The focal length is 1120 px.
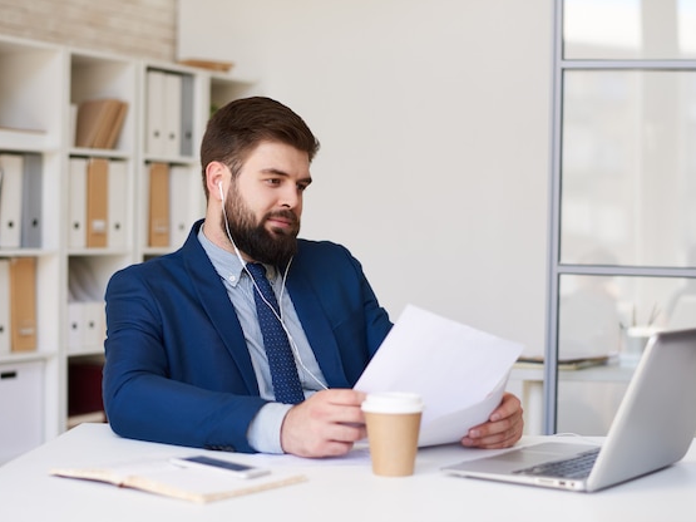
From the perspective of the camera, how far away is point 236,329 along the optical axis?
2.03m

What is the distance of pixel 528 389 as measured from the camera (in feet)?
12.0

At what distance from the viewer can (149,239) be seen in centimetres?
485

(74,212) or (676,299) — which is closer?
(676,299)

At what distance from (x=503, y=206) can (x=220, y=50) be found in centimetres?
166

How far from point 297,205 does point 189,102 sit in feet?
9.47

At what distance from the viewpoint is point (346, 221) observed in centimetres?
491

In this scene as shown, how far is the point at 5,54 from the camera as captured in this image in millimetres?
4571

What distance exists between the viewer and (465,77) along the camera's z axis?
4654mm

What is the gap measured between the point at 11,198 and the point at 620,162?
89.5 inches

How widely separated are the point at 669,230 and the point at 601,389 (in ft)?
1.77

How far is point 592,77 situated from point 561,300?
721 mm

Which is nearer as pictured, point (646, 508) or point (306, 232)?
point (646, 508)

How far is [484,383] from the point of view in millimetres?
1669

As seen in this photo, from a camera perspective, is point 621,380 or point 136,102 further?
point 136,102

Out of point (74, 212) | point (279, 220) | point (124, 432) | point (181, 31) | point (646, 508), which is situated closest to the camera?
point (646, 508)

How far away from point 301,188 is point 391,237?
8.45ft

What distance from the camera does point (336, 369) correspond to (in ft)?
7.13

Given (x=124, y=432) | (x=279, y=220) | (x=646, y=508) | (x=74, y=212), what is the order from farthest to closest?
(x=74, y=212)
(x=279, y=220)
(x=124, y=432)
(x=646, y=508)

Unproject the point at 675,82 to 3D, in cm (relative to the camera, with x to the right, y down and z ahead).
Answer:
(101, -55, 347)

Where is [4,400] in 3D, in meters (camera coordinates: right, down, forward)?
(-1.31, 0.53, 4.30)

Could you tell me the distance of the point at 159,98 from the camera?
485 centimetres

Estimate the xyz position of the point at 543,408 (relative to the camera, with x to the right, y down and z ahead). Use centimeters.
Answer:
(61, 46, 351)
